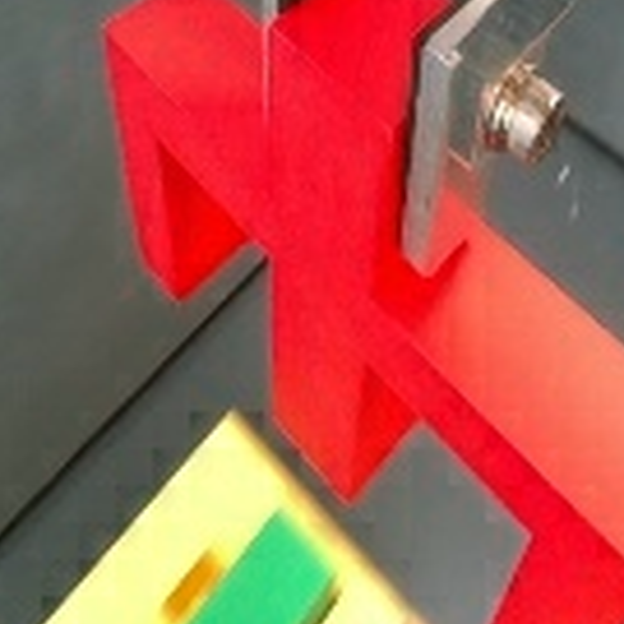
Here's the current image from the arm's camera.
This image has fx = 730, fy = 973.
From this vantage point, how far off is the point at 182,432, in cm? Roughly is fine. Somewhere near 46 centimetres.
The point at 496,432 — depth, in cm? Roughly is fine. The point at 496,432 sits about 14 centimetres away.
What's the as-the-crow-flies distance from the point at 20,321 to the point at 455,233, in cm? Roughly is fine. Roughly 35 centimetres in a straight line.
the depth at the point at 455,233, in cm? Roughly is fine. 14 centimetres from the camera.
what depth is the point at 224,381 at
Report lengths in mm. That's 477 millimetres.
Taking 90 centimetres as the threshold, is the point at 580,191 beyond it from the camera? no
